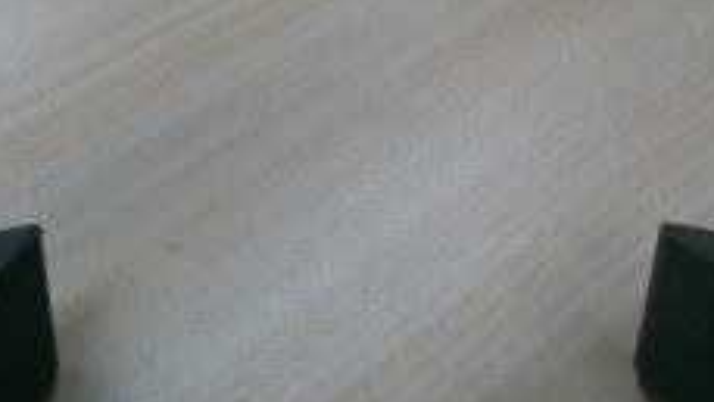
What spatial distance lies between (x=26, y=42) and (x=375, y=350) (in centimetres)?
8.9

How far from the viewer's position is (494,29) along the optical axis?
0.140m

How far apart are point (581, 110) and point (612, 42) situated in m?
0.019

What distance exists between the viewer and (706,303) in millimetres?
84

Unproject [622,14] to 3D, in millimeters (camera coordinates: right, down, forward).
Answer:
(54, -39, 145)

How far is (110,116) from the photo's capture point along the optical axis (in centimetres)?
12.1

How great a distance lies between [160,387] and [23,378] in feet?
0.084

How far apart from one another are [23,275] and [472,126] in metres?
0.083

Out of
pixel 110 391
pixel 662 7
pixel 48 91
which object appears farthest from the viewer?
pixel 662 7

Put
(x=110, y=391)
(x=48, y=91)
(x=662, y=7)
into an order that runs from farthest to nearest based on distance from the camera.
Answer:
(x=662, y=7)
(x=48, y=91)
(x=110, y=391)

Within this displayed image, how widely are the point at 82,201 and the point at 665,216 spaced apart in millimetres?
101

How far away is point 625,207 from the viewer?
0.123 m

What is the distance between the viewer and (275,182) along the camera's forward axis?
4.66 inches

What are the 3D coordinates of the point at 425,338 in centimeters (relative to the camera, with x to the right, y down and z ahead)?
(1.1, 2.2, 10.8)

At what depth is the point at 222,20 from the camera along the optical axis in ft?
0.441

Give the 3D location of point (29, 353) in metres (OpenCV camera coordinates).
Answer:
(-0.040, 0.019, 0.079)

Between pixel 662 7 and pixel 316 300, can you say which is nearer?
pixel 316 300

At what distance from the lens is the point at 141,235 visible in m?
0.111

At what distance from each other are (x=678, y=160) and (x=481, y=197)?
38mm

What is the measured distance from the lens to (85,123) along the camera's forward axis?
12.0 cm

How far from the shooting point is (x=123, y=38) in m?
0.130

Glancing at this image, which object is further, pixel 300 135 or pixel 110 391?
pixel 300 135
